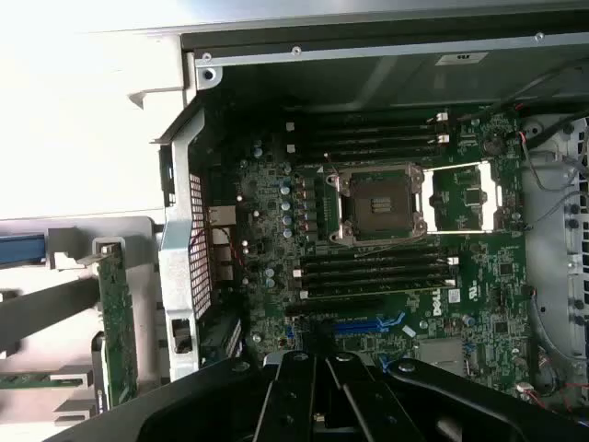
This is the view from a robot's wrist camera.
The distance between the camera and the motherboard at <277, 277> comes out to 35.2cm.
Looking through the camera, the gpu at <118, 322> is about 31.3cm away.
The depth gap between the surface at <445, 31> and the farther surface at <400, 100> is 11.0cm.
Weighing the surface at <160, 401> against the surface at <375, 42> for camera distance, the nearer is the surface at <160, 401>.
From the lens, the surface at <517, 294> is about 35.7cm away.
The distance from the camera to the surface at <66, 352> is 36.5cm.
